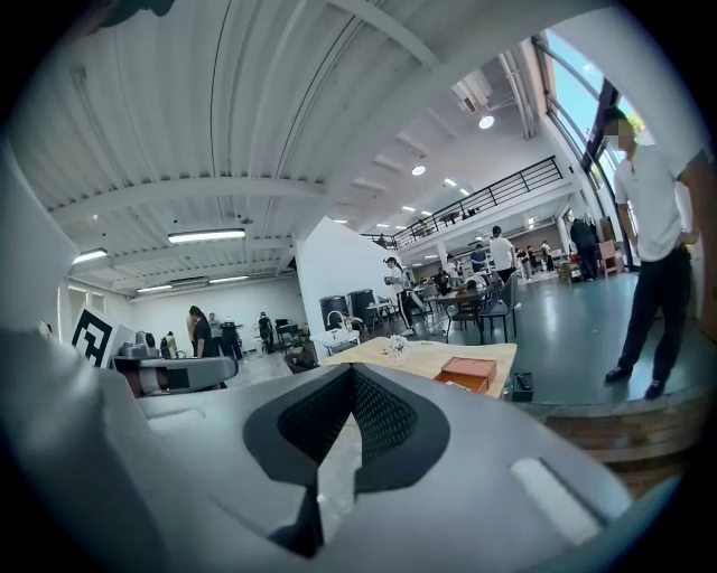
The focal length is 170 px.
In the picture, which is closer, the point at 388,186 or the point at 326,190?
the point at 326,190

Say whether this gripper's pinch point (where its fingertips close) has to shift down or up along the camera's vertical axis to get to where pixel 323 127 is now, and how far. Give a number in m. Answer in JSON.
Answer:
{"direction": "up", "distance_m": 1.529}

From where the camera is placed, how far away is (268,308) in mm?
5326

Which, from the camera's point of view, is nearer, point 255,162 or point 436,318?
point 255,162

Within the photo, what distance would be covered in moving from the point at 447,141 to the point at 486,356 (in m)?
7.402

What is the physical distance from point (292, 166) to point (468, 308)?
3.163 metres

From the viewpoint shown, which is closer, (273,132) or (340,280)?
(273,132)

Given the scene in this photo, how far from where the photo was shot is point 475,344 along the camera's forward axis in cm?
181.4

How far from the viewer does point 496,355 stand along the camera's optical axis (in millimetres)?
771

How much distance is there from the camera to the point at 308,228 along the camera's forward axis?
2958mm

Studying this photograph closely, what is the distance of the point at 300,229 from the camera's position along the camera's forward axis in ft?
10.050

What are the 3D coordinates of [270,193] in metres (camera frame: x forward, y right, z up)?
(1.783, -1.037, 1.080)

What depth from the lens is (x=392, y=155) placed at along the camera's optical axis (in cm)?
545.0

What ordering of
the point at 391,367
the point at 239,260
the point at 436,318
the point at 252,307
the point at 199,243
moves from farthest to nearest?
1. the point at 252,307
2. the point at 239,260
3. the point at 436,318
4. the point at 199,243
5. the point at 391,367

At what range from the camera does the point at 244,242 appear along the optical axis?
3121 millimetres

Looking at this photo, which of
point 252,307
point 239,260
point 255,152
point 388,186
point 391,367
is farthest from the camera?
point 388,186

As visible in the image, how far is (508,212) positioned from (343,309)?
577.8cm

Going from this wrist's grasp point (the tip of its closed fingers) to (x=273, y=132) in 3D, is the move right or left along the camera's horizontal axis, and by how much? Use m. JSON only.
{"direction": "left", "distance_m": 0.754}

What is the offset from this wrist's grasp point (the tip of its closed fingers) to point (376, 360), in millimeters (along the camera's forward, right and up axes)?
(1123, 164, -552)

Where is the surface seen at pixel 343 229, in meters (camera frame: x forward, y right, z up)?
(4.774, -0.380, 1.519)

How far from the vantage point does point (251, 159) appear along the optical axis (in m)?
1.177

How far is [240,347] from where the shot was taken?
15.383 feet

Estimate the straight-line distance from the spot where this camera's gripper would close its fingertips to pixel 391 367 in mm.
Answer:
1108

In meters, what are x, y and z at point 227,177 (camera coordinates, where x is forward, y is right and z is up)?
(1.463, -1.454, 1.191)

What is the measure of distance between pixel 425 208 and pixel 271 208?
8025 mm

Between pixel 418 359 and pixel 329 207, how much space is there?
2.263 meters

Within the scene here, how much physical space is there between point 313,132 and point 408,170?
6805 millimetres
